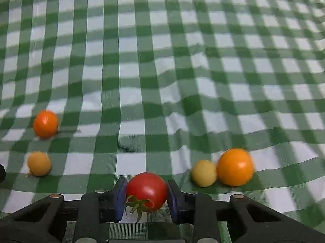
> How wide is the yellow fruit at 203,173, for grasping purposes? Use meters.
0.03 m
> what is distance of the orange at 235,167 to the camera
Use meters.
0.18 m
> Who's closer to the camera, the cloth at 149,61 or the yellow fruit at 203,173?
the yellow fruit
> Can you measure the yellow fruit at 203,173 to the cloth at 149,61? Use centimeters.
22 cm
